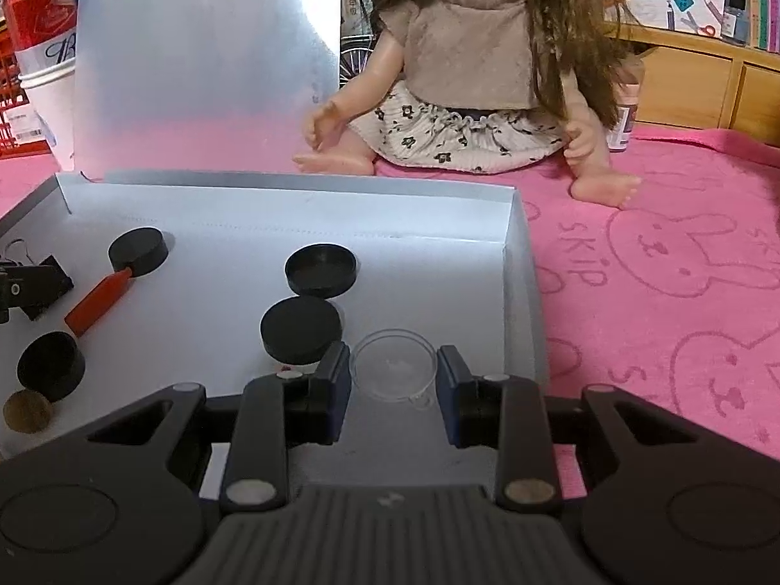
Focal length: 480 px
Query: To bring the black disc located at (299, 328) toward the doll, should the gripper drag it leftward in the image?
Result: No.
Query: If the black disc and the doll swapped places, on which side of the black disc would the doll then be in the image, left or right?
Result: Left.
Query: Would `dist(the black disc) > dist(the doll)` evaluate to true, with dist measured from the camera?
Result: No.
Query: In top-left-origin pixel coordinates, would checking whether the y of the black disc is below the y of the doll numerically return true?
Result: No.
